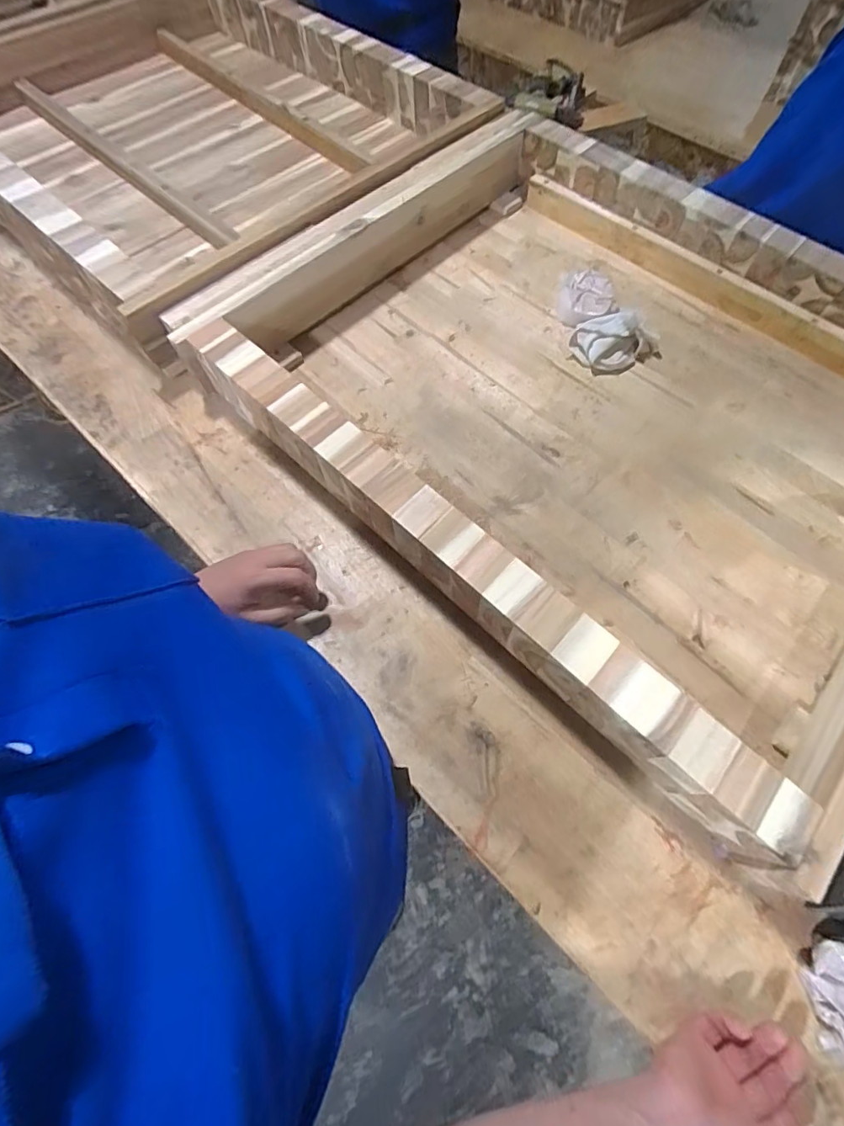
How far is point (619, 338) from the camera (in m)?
0.71
